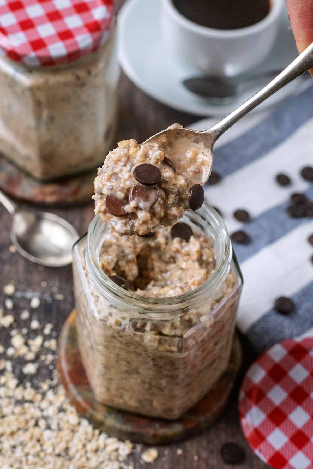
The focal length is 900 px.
Tell me the distance from the viewpoint to the chocolate chip at column 144, row 195. Reply in plain English. -> Looks like 38.5 centimeters.
Which sits in front relative to the camera, the metal spoon at column 226, row 85 or the glass mason jar at column 155, row 328? Reply in plain English. -> Looks like the glass mason jar.
Looking at the picture, what's the actual width of the spoon bowl at column 43, row 238? Reply in plain English. -> I'd say 3.1 centimeters.
Does the glass mason jar at column 155, row 328 have a width larger than 12 centimeters? Return a boolean. -> false
Which is farther away in this picture, the spoon bowl at column 43, row 238 or the jar rim? Reply in plain English. -> It would be the spoon bowl.
Give me the longest visible dimension of the jar rim. Reply in plain English. -> Maybe 6.4 centimeters.
I want to know how far the spoon bowl at column 43, row 238 is from the chocolate chip at column 144, row 195. Reply in plain English. -> Around 17.2 centimeters.
